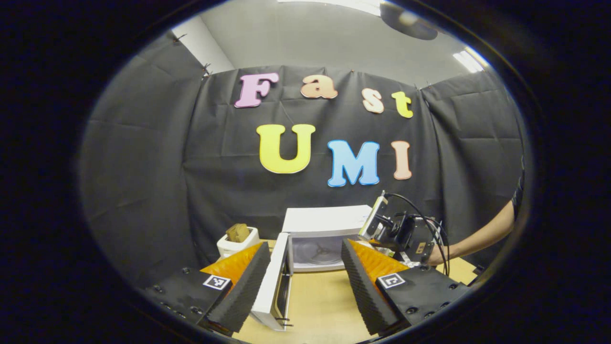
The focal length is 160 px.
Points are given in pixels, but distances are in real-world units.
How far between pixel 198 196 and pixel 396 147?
1383mm

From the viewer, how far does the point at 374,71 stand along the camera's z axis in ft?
3.298

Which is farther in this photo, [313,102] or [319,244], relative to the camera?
[313,102]

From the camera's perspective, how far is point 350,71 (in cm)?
92.8

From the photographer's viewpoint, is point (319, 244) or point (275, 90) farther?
point (275, 90)

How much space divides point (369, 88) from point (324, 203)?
105.4cm

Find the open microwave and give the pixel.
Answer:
[324, 234]

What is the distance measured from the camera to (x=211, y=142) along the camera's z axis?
2.591ft

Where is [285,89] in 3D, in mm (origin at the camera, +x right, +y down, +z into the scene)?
(-134, -670, 889)

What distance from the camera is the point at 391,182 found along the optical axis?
0.945 metres

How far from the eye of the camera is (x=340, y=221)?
1.806ft

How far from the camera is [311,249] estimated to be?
0.653 meters

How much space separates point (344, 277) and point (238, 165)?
0.849m

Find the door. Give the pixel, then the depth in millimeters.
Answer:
[274,282], 236 millimeters

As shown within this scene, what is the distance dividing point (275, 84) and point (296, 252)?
3.836 feet

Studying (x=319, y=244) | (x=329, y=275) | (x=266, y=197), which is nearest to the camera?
(x=329, y=275)

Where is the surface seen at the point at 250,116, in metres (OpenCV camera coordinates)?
(-0.345, -0.415, 0.851)

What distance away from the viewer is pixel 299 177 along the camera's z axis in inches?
34.82

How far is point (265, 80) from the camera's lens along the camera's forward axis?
34.71 inches
